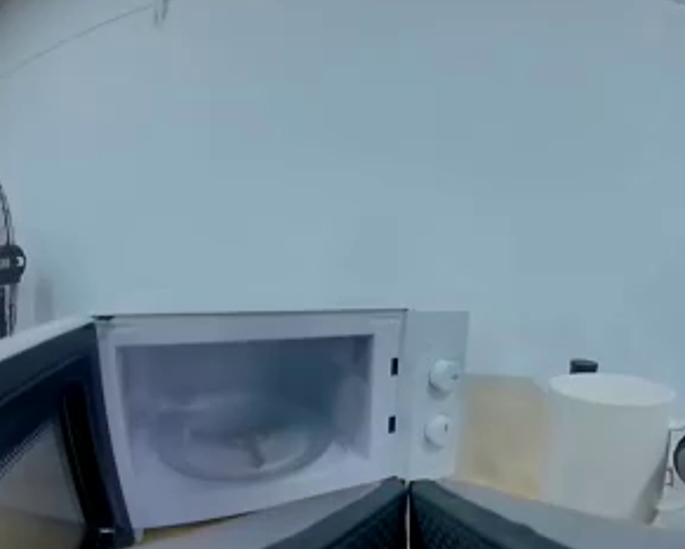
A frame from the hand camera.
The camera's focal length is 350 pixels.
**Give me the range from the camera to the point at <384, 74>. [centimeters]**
That's 105.7 centimeters.

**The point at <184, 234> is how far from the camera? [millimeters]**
Depth: 1217 millimeters.

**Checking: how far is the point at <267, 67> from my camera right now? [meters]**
It's roughly 1.149 meters from the lens.

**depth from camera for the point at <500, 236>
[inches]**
The depth is 38.4 inches.

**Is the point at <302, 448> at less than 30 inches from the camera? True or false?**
true

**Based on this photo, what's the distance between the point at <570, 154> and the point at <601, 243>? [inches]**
Somewhere around 11.4 inches.

